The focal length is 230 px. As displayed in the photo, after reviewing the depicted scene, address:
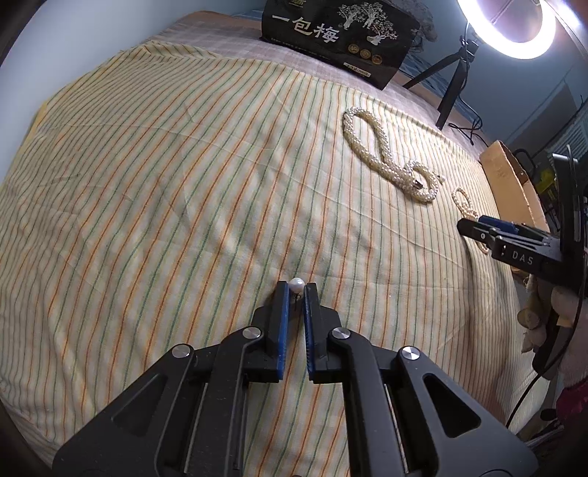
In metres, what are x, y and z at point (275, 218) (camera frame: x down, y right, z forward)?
(-0.008, -0.012, 0.137)

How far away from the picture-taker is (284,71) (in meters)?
0.218

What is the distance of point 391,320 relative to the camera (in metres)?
0.130

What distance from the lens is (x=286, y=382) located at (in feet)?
0.326

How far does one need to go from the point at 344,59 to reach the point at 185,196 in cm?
32.4

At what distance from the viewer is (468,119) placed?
1.804 feet

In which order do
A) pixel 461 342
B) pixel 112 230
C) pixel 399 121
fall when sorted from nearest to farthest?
pixel 112 230, pixel 461 342, pixel 399 121

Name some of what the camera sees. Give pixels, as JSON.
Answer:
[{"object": "lit ring light", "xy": [515, 26]}]

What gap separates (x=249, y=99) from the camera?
0.181 metres

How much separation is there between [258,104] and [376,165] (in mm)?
120

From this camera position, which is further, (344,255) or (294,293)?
(344,255)

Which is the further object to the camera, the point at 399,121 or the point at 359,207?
the point at 399,121

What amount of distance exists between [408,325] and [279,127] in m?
0.181

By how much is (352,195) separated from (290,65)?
0.215 metres

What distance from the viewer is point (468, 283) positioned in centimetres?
16.6

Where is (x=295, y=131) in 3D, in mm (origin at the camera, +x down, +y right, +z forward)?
(-83, 1, 177)

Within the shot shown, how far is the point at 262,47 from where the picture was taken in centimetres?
25.3

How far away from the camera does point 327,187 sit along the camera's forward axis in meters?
0.160
